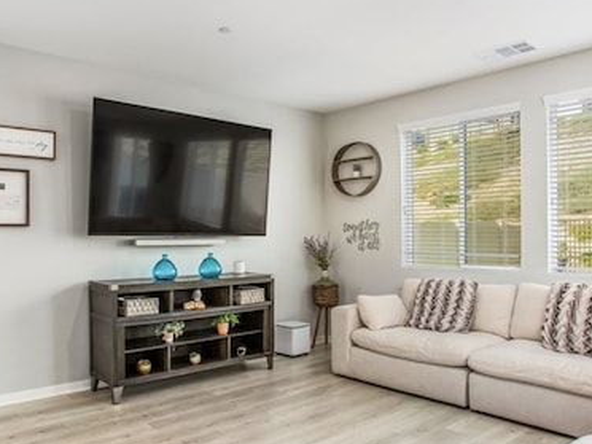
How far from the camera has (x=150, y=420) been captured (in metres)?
3.19

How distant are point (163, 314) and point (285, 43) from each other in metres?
2.19

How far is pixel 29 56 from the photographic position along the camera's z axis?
3.59 meters

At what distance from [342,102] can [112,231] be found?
9.09ft

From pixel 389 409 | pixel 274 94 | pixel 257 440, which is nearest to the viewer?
pixel 257 440

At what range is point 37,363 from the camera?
3.55 meters

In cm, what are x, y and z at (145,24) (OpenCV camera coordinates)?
(-98, -127, 325)

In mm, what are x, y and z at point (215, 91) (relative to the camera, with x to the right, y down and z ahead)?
(-773, -1229, 4799)

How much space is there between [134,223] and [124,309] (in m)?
0.72

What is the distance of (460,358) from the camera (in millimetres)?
3649

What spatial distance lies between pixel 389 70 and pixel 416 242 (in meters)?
1.67

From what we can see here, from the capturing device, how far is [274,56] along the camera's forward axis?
394 centimetres

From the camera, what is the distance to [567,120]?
421 cm

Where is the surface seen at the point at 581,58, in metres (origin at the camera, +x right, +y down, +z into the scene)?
(2.09, -1.21, 4.09)

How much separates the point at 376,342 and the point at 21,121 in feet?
10.4

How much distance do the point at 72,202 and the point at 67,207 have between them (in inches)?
2.1

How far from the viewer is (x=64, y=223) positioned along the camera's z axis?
12.3ft

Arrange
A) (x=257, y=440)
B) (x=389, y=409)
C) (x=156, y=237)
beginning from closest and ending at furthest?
1. (x=257, y=440)
2. (x=389, y=409)
3. (x=156, y=237)

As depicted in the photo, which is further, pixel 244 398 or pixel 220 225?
pixel 220 225

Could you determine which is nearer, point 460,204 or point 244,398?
point 244,398

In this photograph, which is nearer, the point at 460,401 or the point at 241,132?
the point at 460,401

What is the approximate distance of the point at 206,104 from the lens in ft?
15.6

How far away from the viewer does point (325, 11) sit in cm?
320
